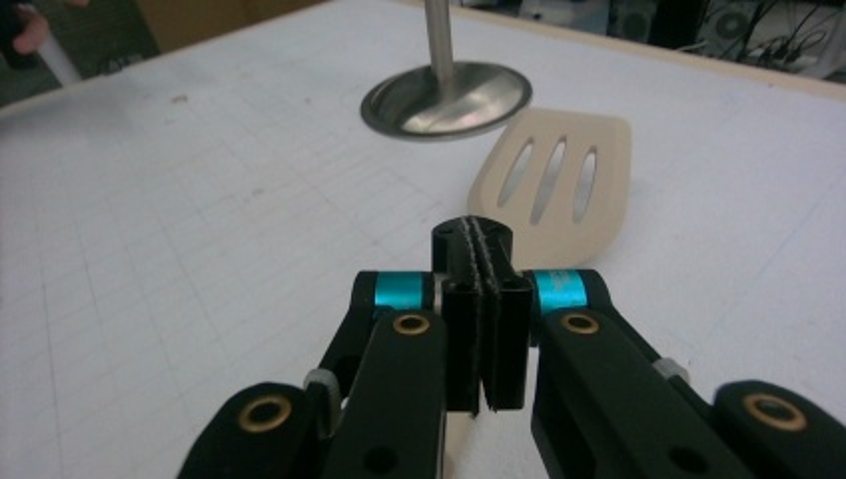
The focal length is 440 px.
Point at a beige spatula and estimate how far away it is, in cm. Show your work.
Position in the image: (579, 154)
Edges: (475, 183), (625, 199)
Size in pixels = √((625 − 475)² + (199 − 183)²) = 151 px
True size ≈ 7.5 cm
Distance from the camera = focal length × true size / size in pixels = 440 × 7.5 / 151 = 21.9 cm
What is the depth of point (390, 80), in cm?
40.8
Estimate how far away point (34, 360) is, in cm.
21.7
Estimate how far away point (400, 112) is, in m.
0.350
